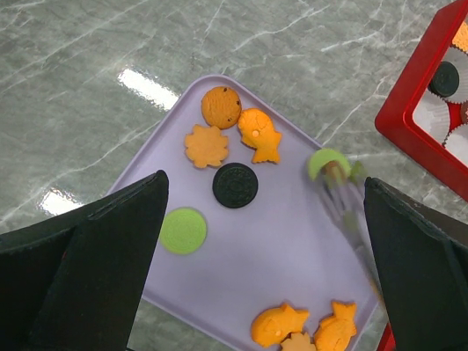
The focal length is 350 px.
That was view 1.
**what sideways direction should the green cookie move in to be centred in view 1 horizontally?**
left

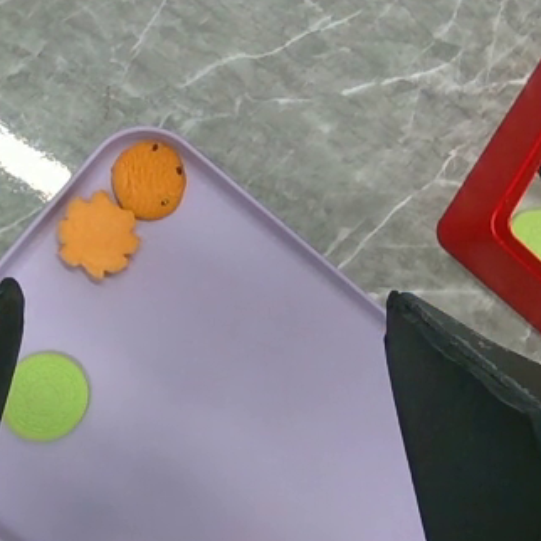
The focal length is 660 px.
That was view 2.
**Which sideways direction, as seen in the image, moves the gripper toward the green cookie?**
left

